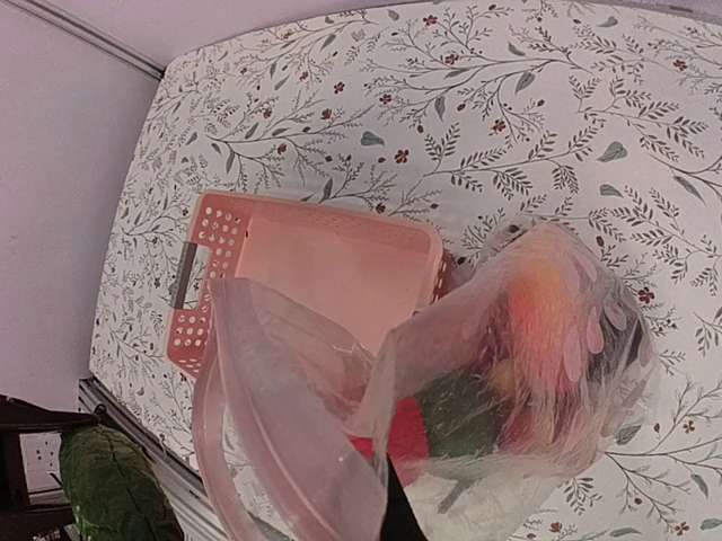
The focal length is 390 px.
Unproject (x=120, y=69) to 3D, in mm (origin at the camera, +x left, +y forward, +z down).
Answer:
(539, 658, -444)

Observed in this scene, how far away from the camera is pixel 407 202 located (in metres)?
0.39

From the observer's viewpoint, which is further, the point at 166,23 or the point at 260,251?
the point at 166,23

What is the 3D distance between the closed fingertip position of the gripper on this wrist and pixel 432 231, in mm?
211

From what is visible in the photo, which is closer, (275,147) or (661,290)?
(661,290)

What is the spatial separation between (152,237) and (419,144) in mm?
475

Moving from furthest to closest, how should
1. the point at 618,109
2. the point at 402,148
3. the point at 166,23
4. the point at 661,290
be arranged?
the point at 166,23, the point at 402,148, the point at 618,109, the point at 661,290

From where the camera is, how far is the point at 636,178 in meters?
0.28

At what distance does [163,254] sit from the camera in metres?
0.57

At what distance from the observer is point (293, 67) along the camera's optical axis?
49.7 centimetres

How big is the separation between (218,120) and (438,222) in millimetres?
409

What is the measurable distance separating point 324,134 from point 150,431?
21.40 inches

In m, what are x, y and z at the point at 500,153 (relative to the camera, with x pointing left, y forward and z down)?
(-0.134, 0.348, -0.112)

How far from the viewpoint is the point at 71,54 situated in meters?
0.55

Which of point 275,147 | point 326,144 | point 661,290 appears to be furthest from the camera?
point 275,147

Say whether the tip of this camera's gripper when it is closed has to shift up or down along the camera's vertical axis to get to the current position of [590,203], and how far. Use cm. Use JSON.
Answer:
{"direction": "up", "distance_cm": 11.1}

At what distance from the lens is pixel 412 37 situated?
0.41 m

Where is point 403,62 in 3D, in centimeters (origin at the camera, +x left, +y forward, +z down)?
(-4.9, 41.4, -24.7)

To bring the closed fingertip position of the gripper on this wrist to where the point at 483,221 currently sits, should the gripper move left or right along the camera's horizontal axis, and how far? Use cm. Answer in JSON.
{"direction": "right", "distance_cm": 11.2}

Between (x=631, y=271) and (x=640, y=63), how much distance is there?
0.723ft

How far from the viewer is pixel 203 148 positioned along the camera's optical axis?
56.3 centimetres

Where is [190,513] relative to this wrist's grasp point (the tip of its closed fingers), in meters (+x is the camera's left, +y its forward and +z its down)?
(0.270, 0.381, 0.328)

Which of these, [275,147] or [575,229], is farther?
[275,147]

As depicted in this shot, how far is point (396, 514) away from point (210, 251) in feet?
1.46

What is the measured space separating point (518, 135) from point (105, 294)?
769mm

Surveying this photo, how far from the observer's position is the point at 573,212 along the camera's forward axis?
30.9cm

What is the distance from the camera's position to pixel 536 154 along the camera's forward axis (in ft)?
1.09
